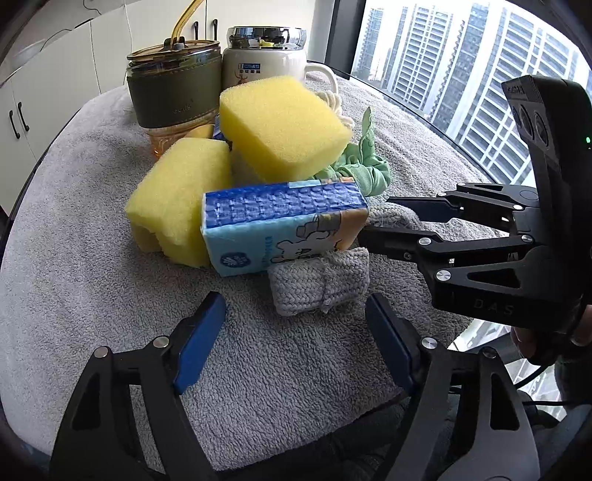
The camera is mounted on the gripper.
Checking: how far is the spot at pixel (329,288) from my camera right now?
Approximately 0.116 m.
Checking: how far is the spot at pixel (345,416) from my camera right now?
Approximately 0.087 m.
Checking: how far is the spot at pixel (286,174) from my camera right now?
Approximately 0.110 m.
Checking: how far is the spot at pixel (181,215) from my camera right now?
Approximately 0.095 m.
Checking: how far is the spot at pixel (205,208) from my camera right now?
Approximately 0.097 m.
Checking: how far is the spot at pixel (328,281) from my camera right now?
Approximately 0.116 m.
camera to the spot at pixel (161,264) distance pls
Approximately 0.126 m.
